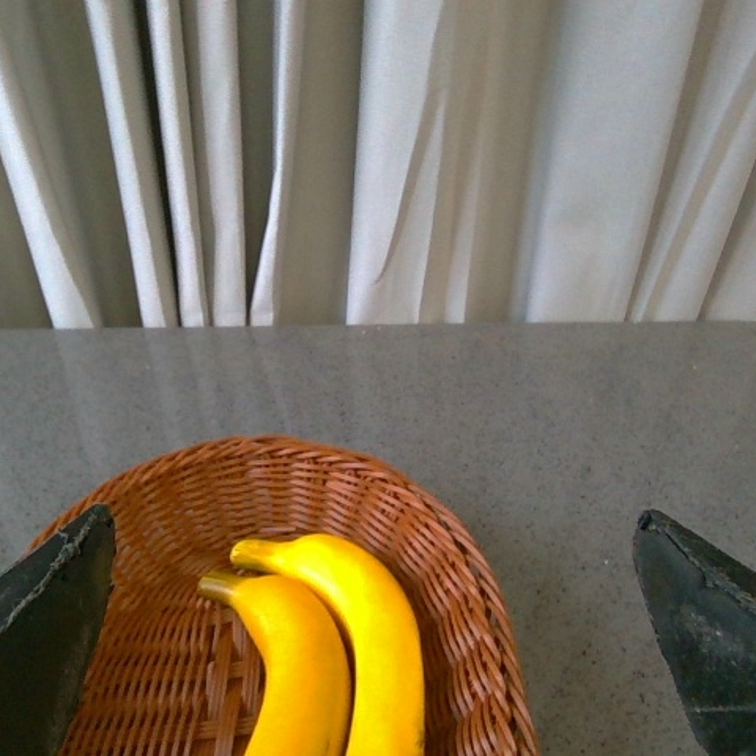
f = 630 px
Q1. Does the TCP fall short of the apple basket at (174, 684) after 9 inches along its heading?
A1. nope

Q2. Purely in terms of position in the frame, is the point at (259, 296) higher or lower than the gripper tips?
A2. The point at (259, 296) is higher in the frame.

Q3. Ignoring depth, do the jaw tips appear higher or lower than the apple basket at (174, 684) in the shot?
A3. In the shot, the jaw tips appear higher than the apple basket at (174, 684).

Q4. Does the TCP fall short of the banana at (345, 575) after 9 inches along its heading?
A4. nope

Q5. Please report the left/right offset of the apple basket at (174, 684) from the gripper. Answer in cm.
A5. Probably 8.2 centimeters to the left.

